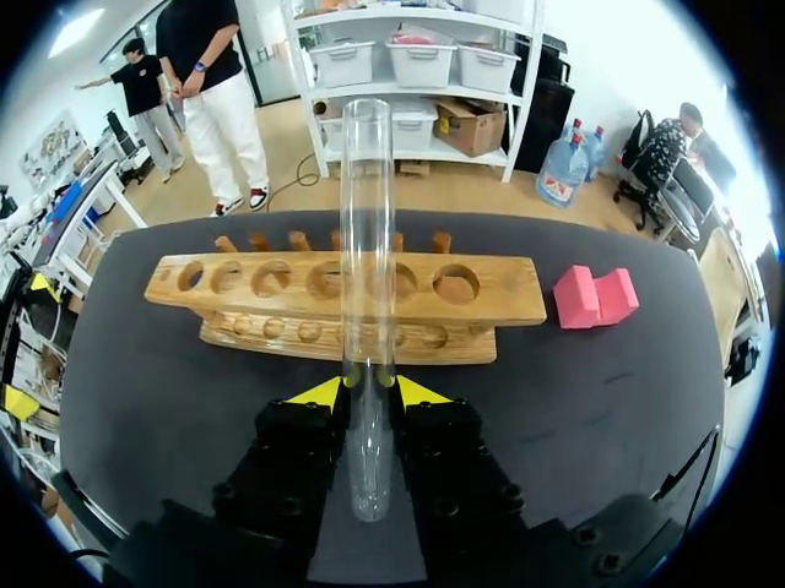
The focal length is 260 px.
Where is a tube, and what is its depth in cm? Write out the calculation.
Pixel: (369, 165)
Endpoints: (342, 311), (394, 311)
Size in the image = 394 - 342 = 52 px
Physical size ≈ 2.0 cm
Depth = focal length · physical size / size in the image = 260 · 2.0 / 52 = 10.0 cm
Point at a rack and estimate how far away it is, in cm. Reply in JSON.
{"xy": [383, 86], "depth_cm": 96.7}
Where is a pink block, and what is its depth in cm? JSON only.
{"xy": [577, 293], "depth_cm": 16.3}
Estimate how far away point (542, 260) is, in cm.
21.7
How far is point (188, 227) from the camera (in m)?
0.27
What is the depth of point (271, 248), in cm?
24.1
